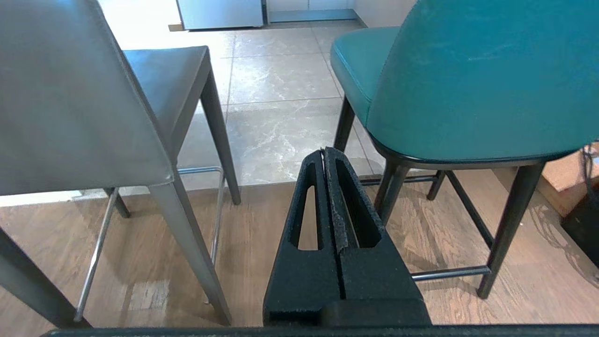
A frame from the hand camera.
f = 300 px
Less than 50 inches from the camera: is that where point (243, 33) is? no
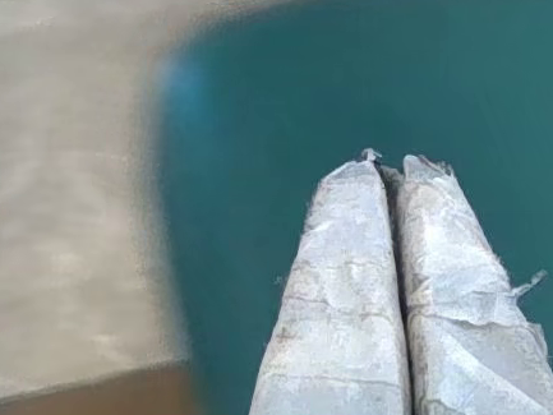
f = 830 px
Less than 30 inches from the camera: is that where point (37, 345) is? no
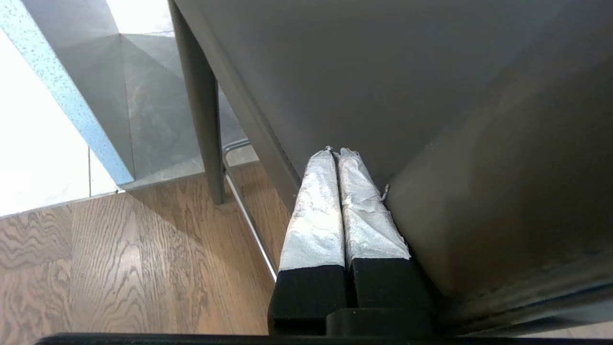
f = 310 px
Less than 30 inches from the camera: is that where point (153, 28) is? no
